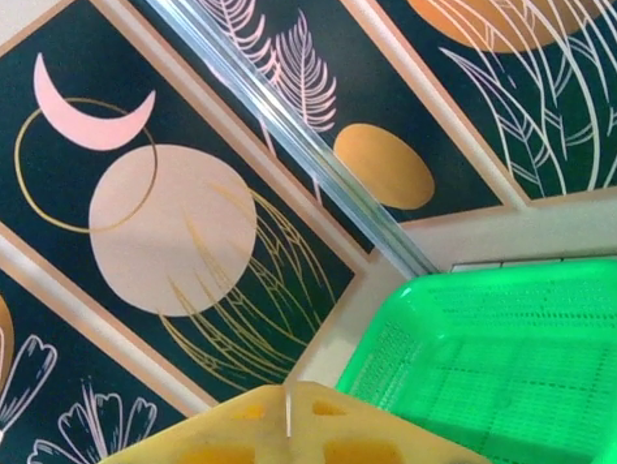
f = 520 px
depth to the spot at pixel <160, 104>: 74.5 centimetres
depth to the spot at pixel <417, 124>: 70.3 centimetres
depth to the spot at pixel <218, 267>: 77.0 centimetres
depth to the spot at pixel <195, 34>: 76.4 centimetres
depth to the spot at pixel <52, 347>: 63.9 centimetres
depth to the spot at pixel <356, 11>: 61.3 centimetres
